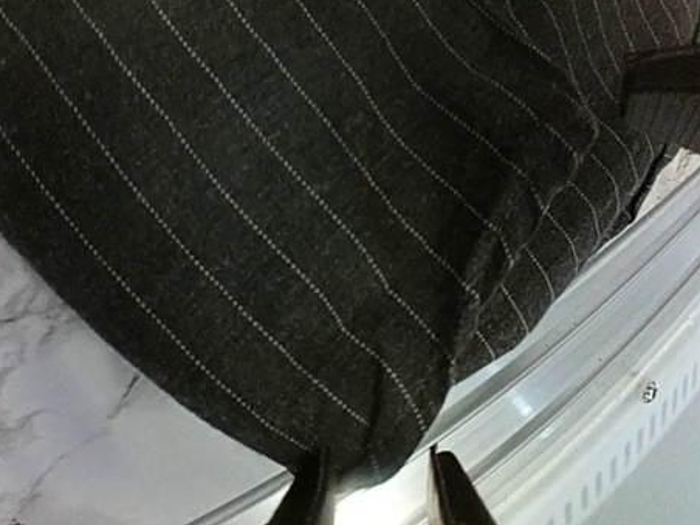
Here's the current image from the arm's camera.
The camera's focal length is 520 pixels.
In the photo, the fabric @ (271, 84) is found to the left of the gripper.
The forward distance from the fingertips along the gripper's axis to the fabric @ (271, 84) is 0.034m.
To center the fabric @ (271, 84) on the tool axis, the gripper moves 0.021m to the left and 0.068m up.
